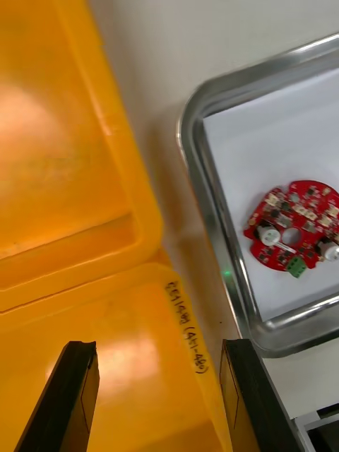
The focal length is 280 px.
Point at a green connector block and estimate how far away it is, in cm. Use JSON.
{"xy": [296, 265], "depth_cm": 26.1}
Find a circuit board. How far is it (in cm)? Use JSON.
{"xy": [314, 212], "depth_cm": 24.5}
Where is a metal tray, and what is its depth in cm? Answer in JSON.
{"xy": [313, 322], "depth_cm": 27.6}
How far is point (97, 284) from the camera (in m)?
0.188
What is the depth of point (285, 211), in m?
0.244
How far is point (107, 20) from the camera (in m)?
0.206
